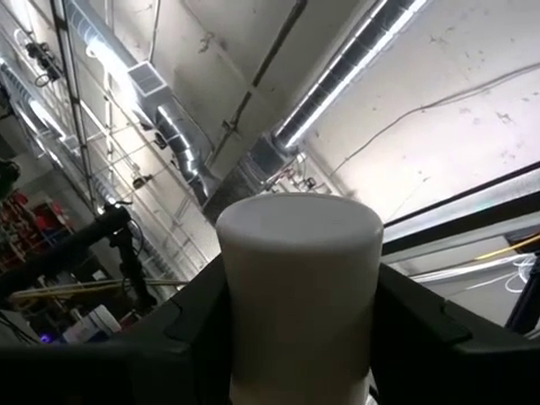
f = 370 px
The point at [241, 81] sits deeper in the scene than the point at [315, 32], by 77 cm.
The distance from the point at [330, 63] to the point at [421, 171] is 101 cm.
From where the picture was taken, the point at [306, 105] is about 237 cm away.
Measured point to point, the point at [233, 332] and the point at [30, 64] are 613 cm apart.
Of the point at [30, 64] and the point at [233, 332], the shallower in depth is the point at [233, 332].
